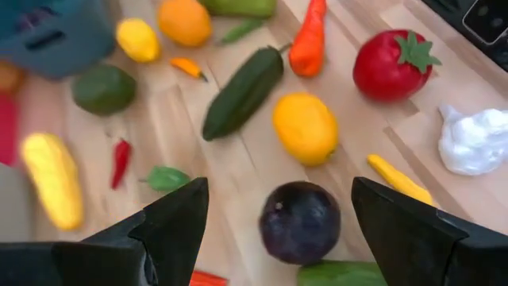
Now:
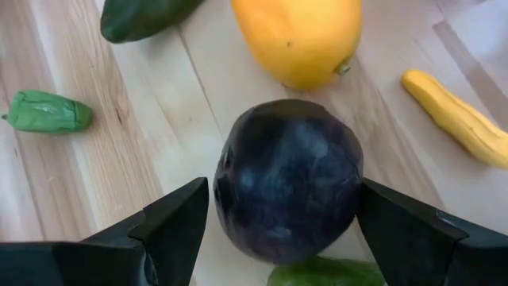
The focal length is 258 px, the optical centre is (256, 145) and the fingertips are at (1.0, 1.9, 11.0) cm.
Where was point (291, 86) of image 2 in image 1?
[305, 164]
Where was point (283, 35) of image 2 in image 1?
[300, 142]
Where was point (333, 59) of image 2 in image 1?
[325, 152]
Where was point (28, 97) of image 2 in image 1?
[160, 170]
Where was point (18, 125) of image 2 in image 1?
[154, 186]
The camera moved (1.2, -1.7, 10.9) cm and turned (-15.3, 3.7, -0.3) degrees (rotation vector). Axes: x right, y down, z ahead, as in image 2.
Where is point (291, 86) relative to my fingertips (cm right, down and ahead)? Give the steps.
In image 1: (305, 164)
Lens distortion: small
Corrected for the turn = (305, 164) rotated by (15.3, -3.7, 0.3) degrees = (289, 95)
Disparity in y = 95 - 86 = 9 px, too small to triangulate
Depth ≈ 12.7 cm
Right of the camera = (x - centre x) * depth / focal length = (291 - 256) * 12.7 / 258 = 1.7 cm
Down from the camera = (y - centre y) * depth / focal length = (86 - 145) * 12.7 / 258 = -2.9 cm
From the fingertips = (right, down, depth) - fingertips = (1.7, -2.9, 12.7) - (1.0, 1.9, 11.0) = (0.7, -4.8, 1.7) cm
Is that point where the fingertips would close? no
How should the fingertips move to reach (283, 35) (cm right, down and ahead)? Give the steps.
In image 1: (300, 142)
Lens distortion: small
Corrected for the turn = (300, 142) rotated by (15.3, -3.7, 0.3) degrees = (285, 72)
Disparity in y = 72 - 35 = 37 px
Pixels from centre = 72 - 145 = -73 px
Depth = (focal length * move down - pixels from centre * move ahead) / disparity = (258 * (-1.7) - (-73) * 10.9) / 37 = (-438.6 - (-795.7)) / 37 = 357.1 / 37 = 9.7 cm
Right of the camera = (x - centre x) * depth / focal length = (283 - 256) * 9.7 / 258 = 1.0 cm
Down from the camera = (y - centre y) * depth / focal length = (35 - 145) * 9.7 / 258 = -4.1 cm
From the fingertips = (right, down, depth) - fingertips = (1.0, -4.1, 9.7) - (1.0, 1.9, 11.0) = (0.0, -6.0, -1.3) cm
Is that point where the fingertips would close? no
